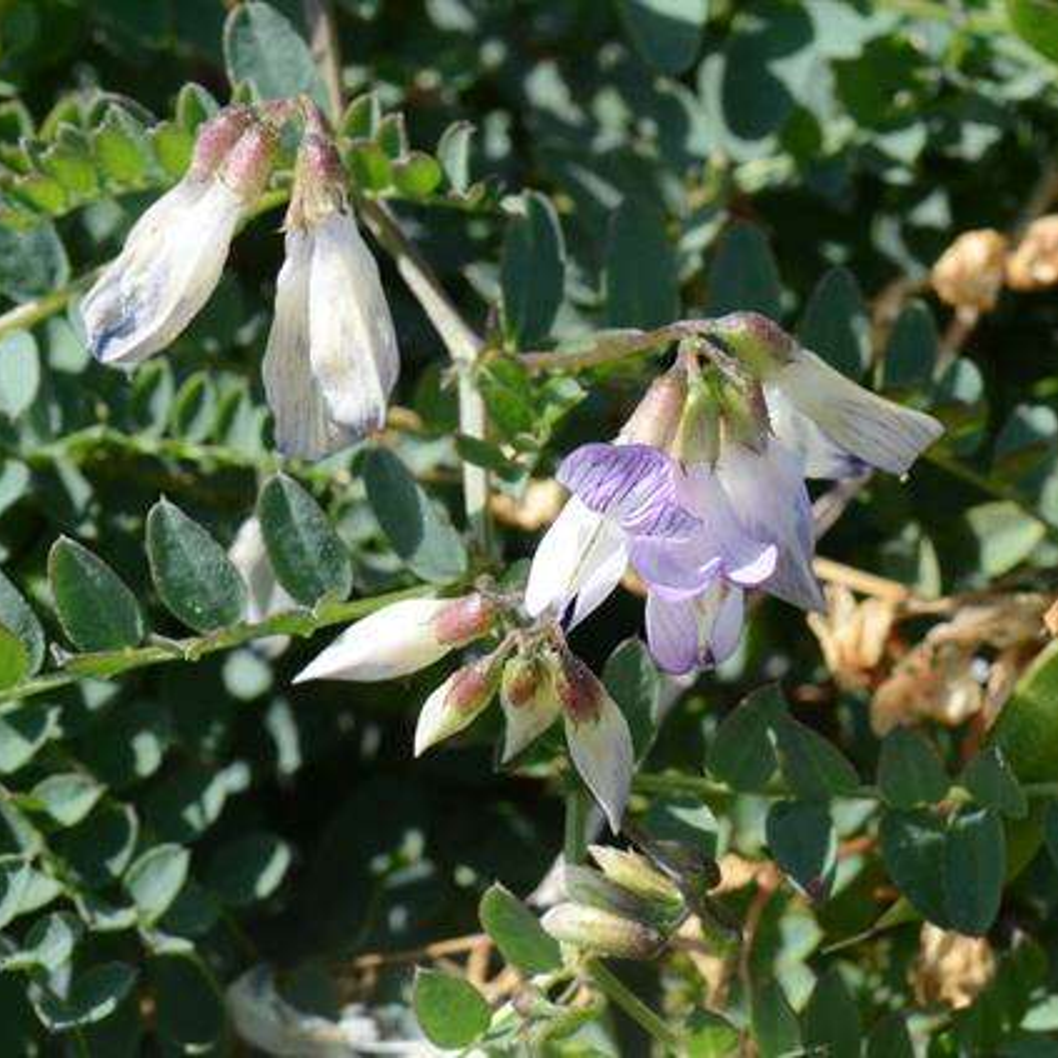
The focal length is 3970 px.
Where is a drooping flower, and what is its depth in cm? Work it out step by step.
Position in the image: (326, 316)
Endpoints: (313, 108), (328, 453)
Size in the image = sqrt((328 - 313)^2 + (453 - 108)^2) = 345 px
Physical size: about 1.8 cm
Depth = focal length * physical size / size in the image = 3970 * 1.8 / 345 = 20.7 cm
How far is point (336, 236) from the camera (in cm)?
20.6
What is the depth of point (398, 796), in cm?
25.4
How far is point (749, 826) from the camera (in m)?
0.23
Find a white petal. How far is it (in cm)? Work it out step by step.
Position in the image: (348, 328)
Endpoints: (338, 213), (361, 436)
Size in the image = sqrt((361 - 338)^2 + (436 - 213)^2) = 224 px
Physical size: about 1.1 cm
Depth = focal length * physical size / size in the image = 3970 * 1.1 / 224 = 19.5 cm
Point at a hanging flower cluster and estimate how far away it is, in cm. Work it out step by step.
Position in the image: (659, 529)
Endpoints: (413, 739), (854, 383)
Size in the image = sqrt((854 - 413)^2 + (739 - 383)^2) = 567 px
Physical size: about 2.9 cm
Depth = focal length * physical size / size in the image = 3970 * 2.9 / 567 = 20.3 cm
